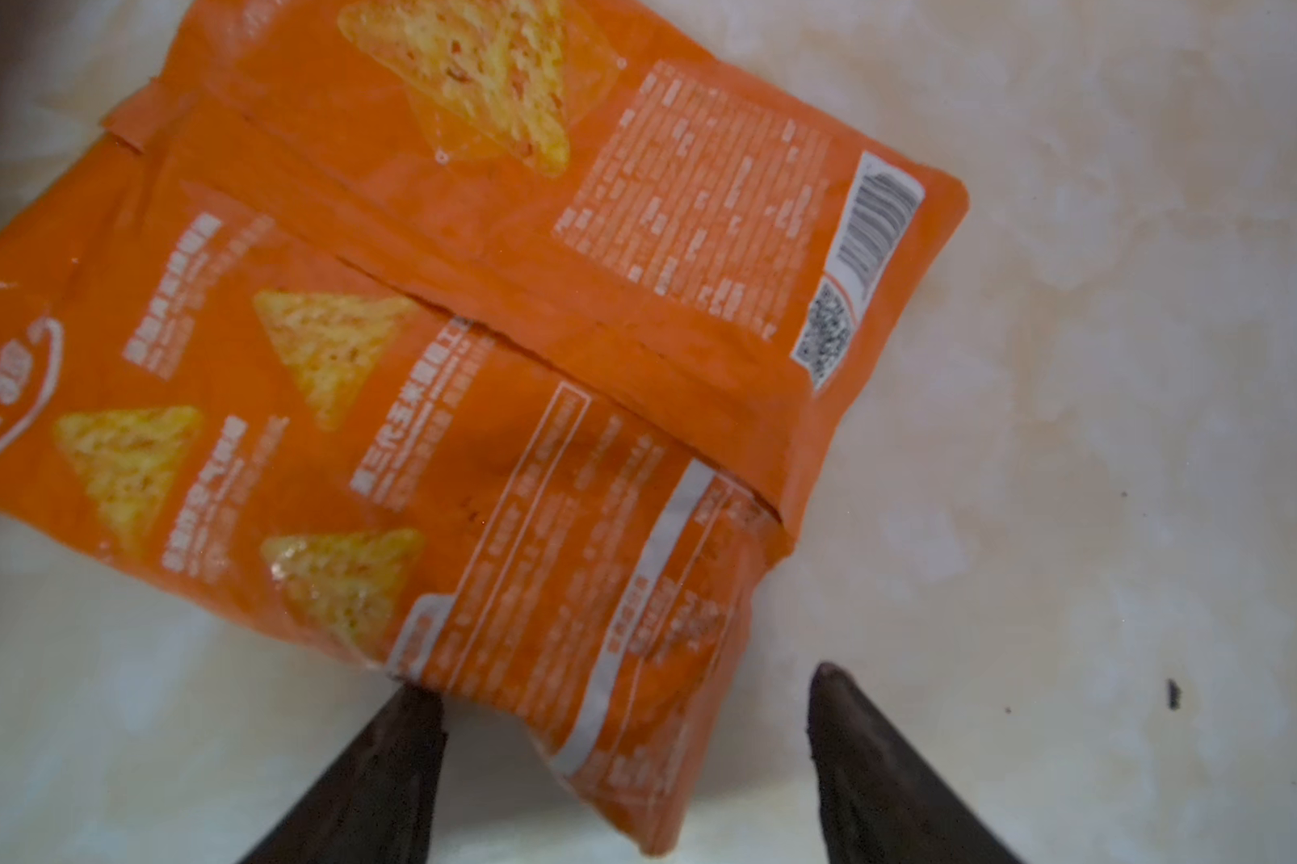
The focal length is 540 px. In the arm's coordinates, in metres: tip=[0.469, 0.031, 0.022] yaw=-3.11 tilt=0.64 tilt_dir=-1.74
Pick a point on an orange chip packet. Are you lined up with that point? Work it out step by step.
Orange chip packet: at (414, 354)
Going straight down, the gripper lands at: (614, 697)
Offset right in the picture: about -0.032 m
Offset up in the picture: about 0.052 m
Picture right, in the arm's axes = (cos(yaw), sin(yaw)) = (cos(-3.11), sin(-3.11)) = (-1.000, -0.032)
Picture up, in the arm's axes = (-sin(yaw), cos(yaw)) = (0.032, -1.000)
Move = offset right * picture right + offset up * picture up = -0.032 * (-1.000, -0.032) + 0.052 * (0.032, -1.000) = (0.034, -0.051) m
New position = tip + move = (0.469, 0.031) + (0.034, -0.051) = (0.503, -0.020) m
Distance to move = sqrt(0.034^2 + (-0.051)^2) = 0.061 m
Lined up (within 0.02 m)? 0.061 >= 0.02, so no
